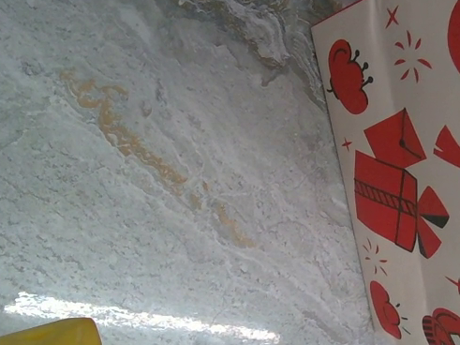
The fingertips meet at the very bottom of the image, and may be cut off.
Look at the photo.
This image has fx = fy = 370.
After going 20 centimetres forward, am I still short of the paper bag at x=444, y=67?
nope
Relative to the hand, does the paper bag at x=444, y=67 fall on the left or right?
right
